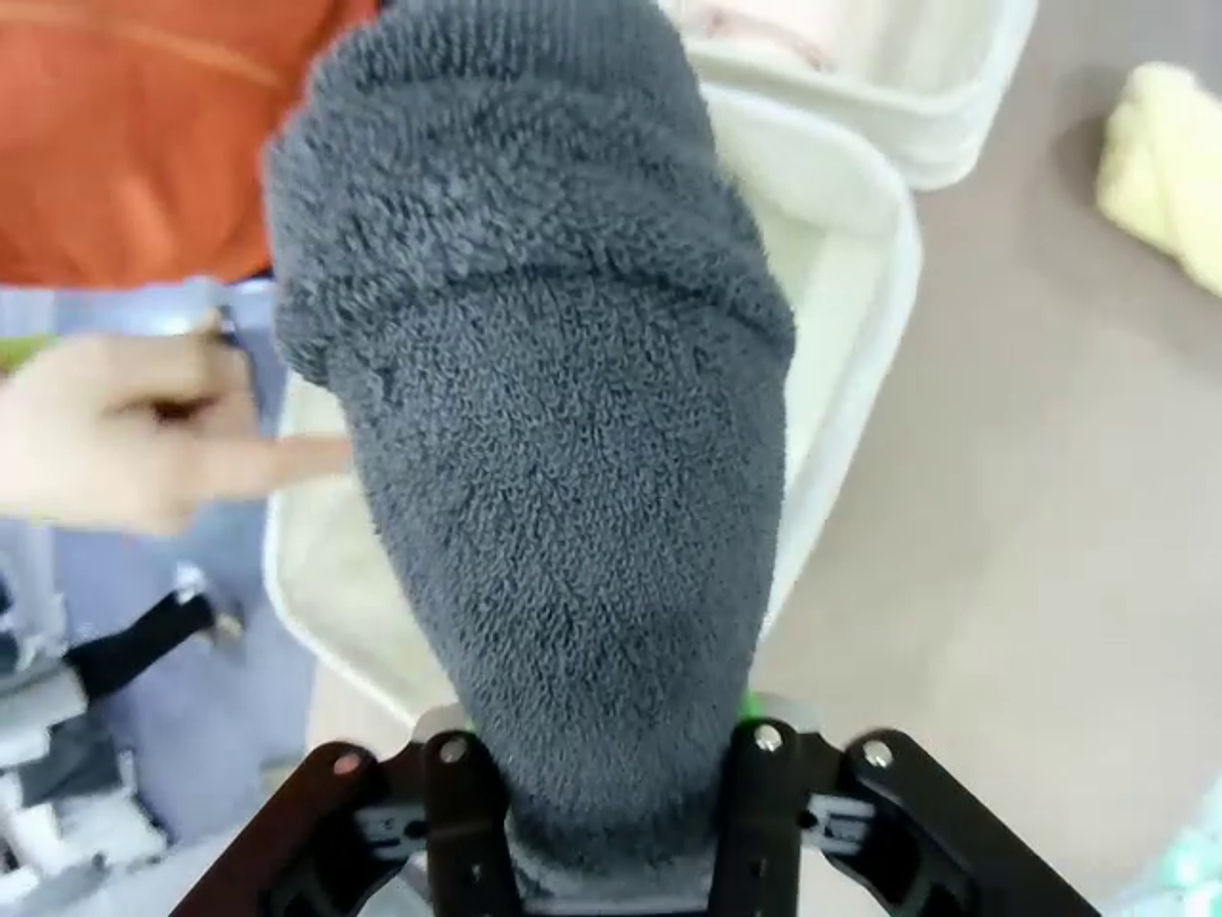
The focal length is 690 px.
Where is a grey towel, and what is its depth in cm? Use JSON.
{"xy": [556, 440], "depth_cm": 8.2}
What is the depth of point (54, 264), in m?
0.377
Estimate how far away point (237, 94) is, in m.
0.398
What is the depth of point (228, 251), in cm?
49.4
